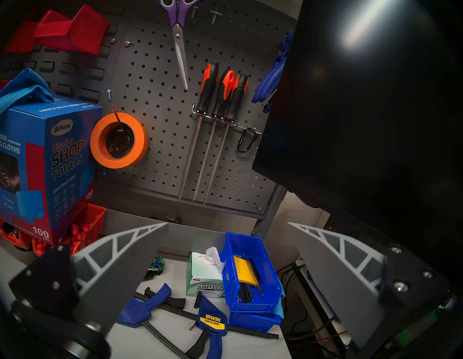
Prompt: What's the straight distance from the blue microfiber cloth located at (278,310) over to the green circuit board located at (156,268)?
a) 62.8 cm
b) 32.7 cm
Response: b)

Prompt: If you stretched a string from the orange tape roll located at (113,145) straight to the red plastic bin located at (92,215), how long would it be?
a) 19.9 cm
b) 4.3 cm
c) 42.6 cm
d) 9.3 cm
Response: a)

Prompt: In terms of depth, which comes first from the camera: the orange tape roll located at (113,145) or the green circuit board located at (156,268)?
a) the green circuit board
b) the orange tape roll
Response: b)

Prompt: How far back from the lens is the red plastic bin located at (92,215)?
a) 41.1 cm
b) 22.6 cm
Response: a)

